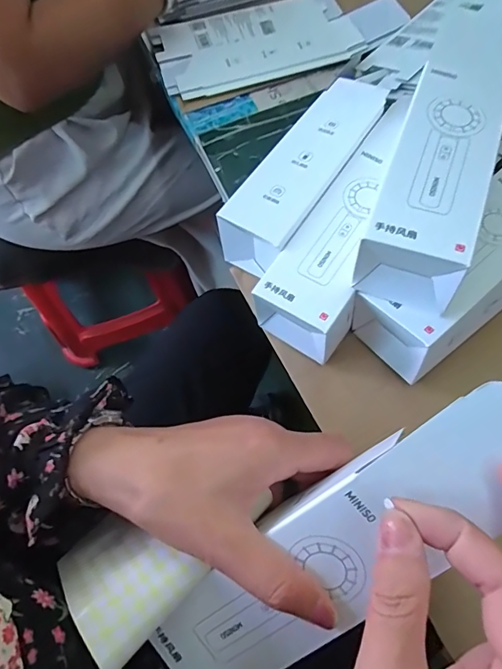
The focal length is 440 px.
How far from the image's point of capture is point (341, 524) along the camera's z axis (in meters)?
0.21

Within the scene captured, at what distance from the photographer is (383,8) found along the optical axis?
507mm

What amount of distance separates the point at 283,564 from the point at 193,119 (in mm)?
442

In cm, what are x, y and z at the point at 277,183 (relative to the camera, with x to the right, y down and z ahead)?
(2.1, -12.0, 35.3)

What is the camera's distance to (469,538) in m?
0.17

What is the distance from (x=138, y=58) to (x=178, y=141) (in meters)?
0.17

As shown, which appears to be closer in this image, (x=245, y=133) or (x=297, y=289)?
(x=297, y=289)

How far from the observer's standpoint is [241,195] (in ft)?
1.14

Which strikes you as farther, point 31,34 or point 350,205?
point 31,34

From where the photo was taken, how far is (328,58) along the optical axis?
0.50m

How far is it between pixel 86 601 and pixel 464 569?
0.594 ft

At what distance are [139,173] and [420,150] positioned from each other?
18.46 inches

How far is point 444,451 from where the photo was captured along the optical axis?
196mm

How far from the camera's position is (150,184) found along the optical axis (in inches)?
26.03

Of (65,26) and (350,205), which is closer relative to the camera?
(350,205)

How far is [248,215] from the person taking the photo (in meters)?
0.34

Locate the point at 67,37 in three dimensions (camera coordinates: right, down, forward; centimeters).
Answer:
(-18.9, -30.5, 45.3)

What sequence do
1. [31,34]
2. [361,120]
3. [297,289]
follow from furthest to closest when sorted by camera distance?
[31,34] → [361,120] → [297,289]

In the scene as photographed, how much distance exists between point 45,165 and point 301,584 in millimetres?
617

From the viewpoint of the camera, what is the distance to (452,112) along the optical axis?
303mm

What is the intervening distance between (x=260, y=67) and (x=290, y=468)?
1.478ft

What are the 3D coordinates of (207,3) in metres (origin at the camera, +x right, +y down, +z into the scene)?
(-0.053, -0.405, 0.539)

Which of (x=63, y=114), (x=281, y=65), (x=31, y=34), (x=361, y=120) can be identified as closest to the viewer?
(x=361, y=120)
